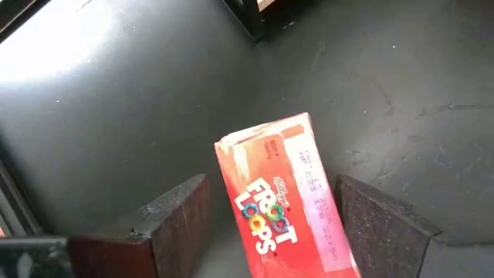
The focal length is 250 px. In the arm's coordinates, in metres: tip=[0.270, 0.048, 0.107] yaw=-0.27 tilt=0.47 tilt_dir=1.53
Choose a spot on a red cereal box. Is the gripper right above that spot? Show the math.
Red cereal box: at (289, 222)
Where the gripper would land: (272, 184)
Gap right in the image ≈ 0.007 m
Gap up in the image ≈ -0.015 m
Image right, in the arm's axes = (cos(yaw), sin(yaw)) = (cos(-0.27), sin(-0.27)) = (0.964, -0.267)
Image up, in the arm's axes = (-sin(yaw), cos(yaw)) = (0.267, 0.964)
Move = gap right × image right + gap up × image up = 0.007 × (0.964, -0.267) + (-0.015) × (0.267, 0.964) = (0.003, -0.016) m
New position = tip + move = (0.270, 0.048) + (0.003, -0.016) = (0.273, 0.032) m
Distance to move = √(0.003² + (-0.016)²) = 0.016 m
Lined up (within 0.02 m)? 0.016 < 0.02, so yes
